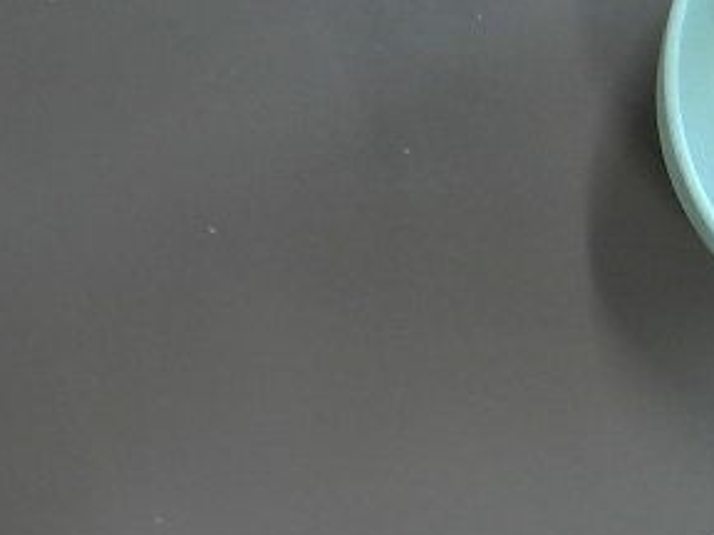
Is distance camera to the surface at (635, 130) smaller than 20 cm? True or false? false
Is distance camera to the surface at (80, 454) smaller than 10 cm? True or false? false
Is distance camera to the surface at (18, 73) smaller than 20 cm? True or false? false
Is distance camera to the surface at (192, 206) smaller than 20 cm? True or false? false
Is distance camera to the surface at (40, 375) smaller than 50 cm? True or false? true
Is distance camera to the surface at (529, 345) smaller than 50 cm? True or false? true
